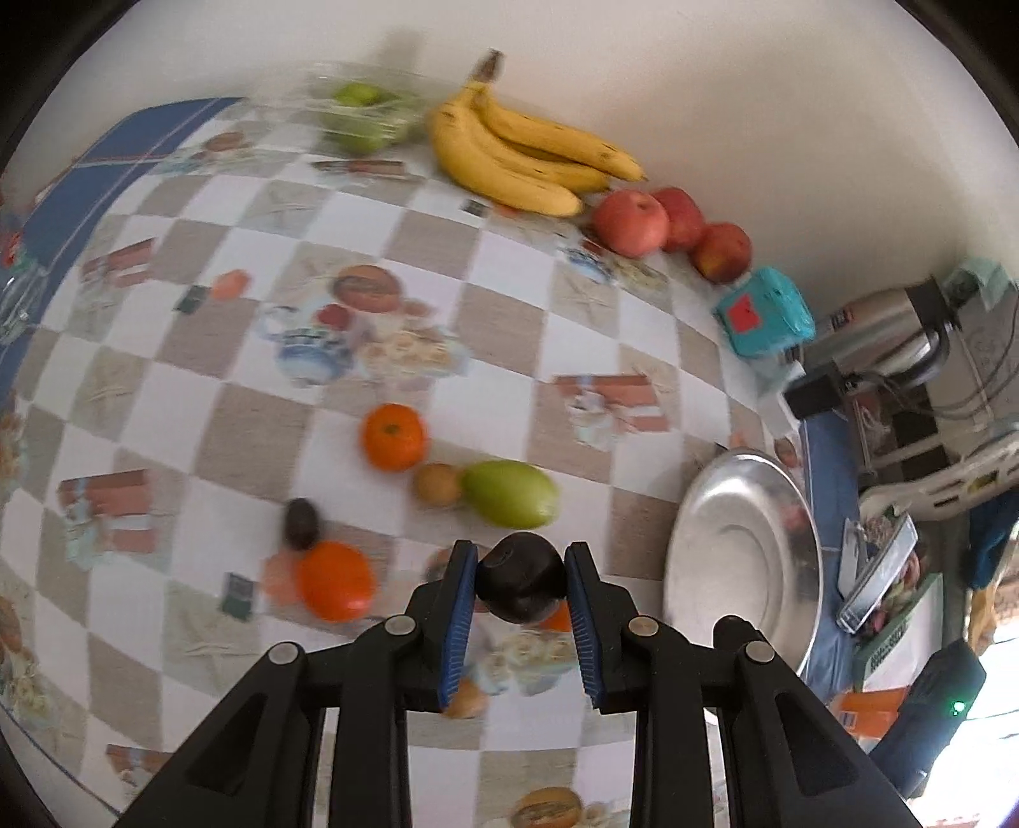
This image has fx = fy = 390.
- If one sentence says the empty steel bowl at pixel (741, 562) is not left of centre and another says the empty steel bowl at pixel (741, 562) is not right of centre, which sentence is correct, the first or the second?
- The first
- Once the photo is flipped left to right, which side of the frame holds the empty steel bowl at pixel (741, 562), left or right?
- Left
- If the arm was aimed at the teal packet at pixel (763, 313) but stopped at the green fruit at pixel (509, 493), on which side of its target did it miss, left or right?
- Left
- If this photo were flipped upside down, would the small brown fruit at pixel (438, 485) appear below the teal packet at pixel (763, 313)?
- No
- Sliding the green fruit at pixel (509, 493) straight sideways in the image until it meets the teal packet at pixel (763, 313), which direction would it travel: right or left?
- Right
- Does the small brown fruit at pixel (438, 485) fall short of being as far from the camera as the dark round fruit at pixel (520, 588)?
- No
